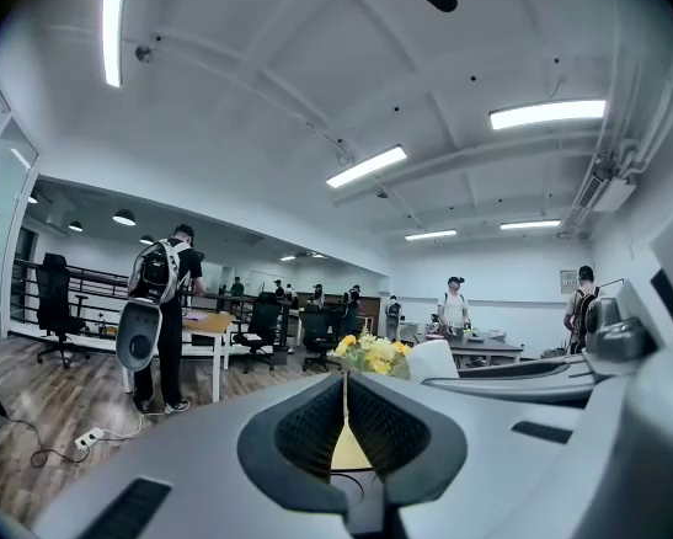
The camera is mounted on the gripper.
(1) At what distance from the camera does point (295, 238) appear?
Solution: approximately 3.62 m
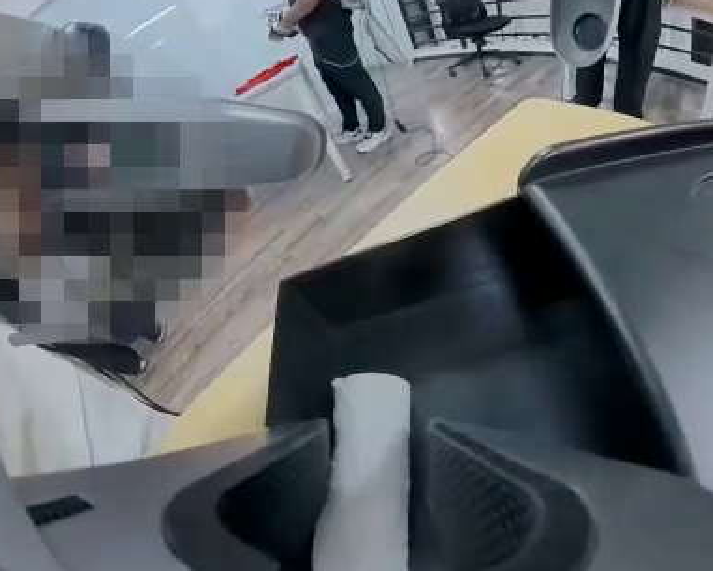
(2) At what distance from the camera does point (296, 70) appear?
Solution: approximately 1.29 m
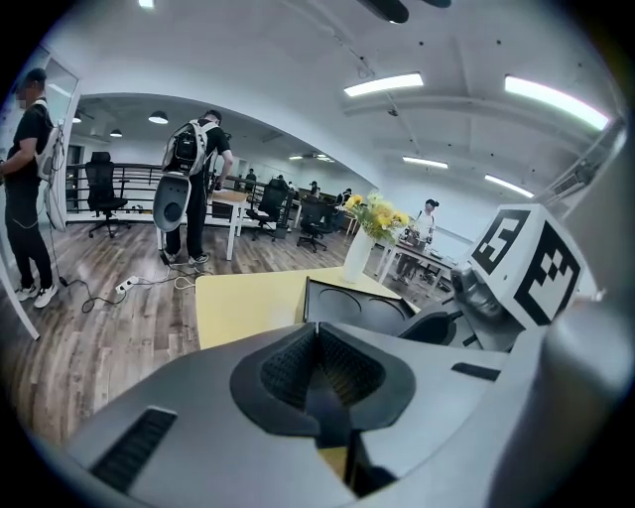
(3) At what distance from the camera does point (276, 306) appear?
Solution: approximately 0.30 m
